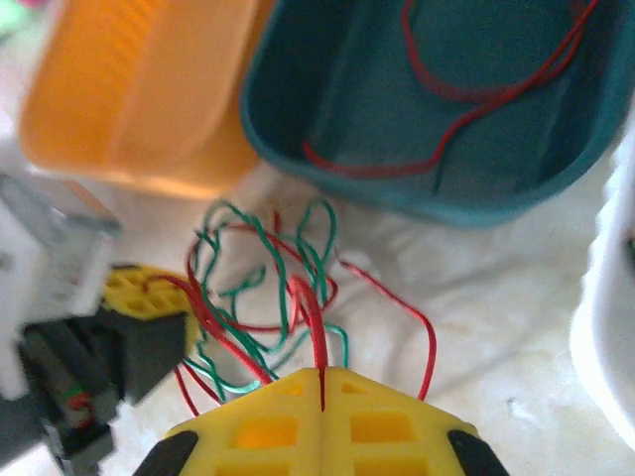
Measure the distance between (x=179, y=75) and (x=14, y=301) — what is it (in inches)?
9.29

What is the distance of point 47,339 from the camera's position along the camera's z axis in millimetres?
153

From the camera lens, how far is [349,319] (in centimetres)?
21.7

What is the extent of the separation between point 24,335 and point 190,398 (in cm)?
10.8

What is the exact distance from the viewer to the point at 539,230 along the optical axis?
19.7 cm

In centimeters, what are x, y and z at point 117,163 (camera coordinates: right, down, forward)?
(-15.4, -6.1, 29.9)

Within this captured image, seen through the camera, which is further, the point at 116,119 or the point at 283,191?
the point at 116,119

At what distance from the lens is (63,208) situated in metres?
0.130

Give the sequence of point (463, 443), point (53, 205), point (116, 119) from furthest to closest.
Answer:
1. point (116, 119)
2. point (53, 205)
3. point (463, 443)

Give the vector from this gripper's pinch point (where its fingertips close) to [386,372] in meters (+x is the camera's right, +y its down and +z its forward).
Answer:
(0.035, 0.033, 0.110)

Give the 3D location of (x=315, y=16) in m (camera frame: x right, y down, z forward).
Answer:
(-0.002, -0.134, 0.229)

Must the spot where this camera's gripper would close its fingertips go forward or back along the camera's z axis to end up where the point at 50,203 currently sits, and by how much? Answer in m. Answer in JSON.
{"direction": "forward", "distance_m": 0.034}

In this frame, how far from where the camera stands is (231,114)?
0.675ft

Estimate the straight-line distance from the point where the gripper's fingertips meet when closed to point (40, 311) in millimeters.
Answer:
105

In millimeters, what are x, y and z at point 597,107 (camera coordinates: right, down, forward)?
(106, -51, 146)

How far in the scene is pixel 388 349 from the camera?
0.676 feet

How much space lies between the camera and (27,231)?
0.394 ft

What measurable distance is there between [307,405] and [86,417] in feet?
0.396

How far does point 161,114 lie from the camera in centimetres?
30.1

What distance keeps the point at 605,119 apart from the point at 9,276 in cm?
20.7

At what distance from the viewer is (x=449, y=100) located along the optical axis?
22.8 centimetres

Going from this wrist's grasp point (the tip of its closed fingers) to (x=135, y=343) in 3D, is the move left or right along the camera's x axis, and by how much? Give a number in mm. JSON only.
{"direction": "left", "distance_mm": 82}

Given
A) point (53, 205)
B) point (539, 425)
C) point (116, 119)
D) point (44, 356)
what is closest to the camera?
point (53, 205)

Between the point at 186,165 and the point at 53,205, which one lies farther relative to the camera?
the point at 186,165

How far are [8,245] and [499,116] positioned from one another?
23.1 cm
